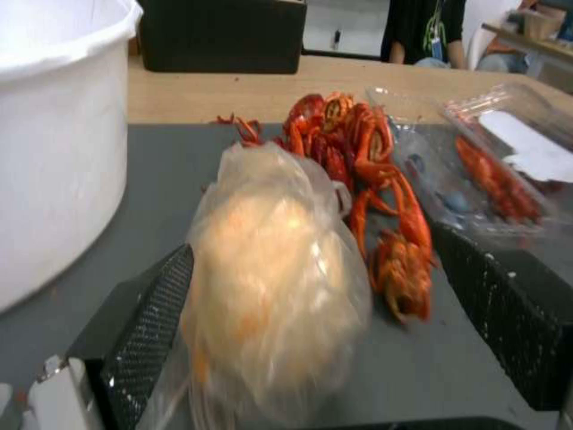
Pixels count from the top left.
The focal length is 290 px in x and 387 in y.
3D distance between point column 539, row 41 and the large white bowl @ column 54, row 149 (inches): 67
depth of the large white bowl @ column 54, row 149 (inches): 5
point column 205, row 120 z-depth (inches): 12
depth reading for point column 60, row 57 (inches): 4
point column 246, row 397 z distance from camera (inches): 4
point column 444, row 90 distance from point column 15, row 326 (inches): 25
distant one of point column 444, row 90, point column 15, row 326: point column 444, row 90
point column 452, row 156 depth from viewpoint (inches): 12
